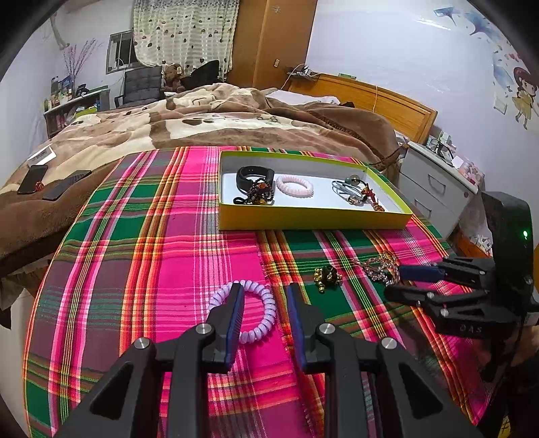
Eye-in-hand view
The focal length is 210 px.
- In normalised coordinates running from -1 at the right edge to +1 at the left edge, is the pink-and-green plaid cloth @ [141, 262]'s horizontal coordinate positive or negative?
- Positive
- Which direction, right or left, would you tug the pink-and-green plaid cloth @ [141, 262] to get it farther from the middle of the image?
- Left
